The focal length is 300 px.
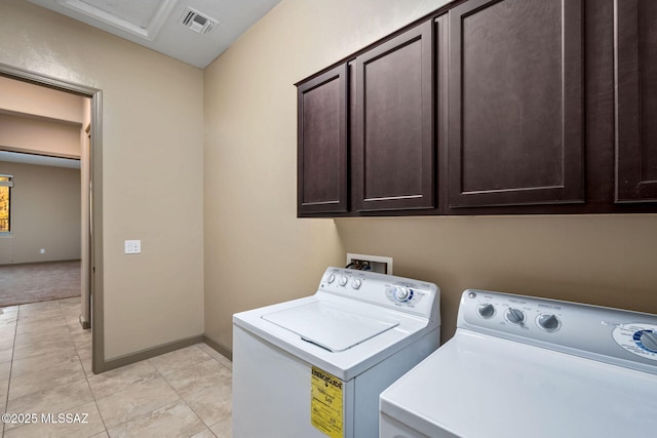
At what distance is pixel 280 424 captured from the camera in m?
1.08

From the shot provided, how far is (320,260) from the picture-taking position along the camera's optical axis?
6.27 feet

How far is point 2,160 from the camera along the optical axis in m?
7.14

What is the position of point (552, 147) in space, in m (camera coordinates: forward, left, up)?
(0.81, -0.61, 0.19)

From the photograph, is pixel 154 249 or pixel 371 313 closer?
pixel 371 313

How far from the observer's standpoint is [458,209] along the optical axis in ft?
3.29

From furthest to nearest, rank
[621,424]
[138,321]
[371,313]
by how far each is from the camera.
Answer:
[138,321]
[371,313]
[621,424]

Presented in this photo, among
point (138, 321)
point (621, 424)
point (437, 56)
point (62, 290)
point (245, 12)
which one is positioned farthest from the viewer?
point (62, 290)

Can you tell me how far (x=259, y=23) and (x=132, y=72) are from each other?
4.10ft

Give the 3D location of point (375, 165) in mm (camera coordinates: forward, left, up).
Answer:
(1245, -195, 222)

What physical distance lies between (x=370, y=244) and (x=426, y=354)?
62 centimetres

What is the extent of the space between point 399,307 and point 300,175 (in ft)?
2.70

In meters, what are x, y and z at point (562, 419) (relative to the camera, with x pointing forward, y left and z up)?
(0.65, -0.50, -0.43)

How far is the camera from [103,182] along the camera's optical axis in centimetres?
250

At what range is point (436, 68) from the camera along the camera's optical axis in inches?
41.6

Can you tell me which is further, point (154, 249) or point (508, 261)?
point (154, 249)

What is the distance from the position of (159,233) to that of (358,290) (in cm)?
221

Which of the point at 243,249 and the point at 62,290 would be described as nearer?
the point at 243,249

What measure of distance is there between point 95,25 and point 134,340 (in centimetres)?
267

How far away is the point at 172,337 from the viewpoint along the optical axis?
9.50 ft

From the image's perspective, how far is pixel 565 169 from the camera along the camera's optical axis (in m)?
0.79

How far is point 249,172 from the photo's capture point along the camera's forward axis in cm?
248

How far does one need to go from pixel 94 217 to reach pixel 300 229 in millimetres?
1797
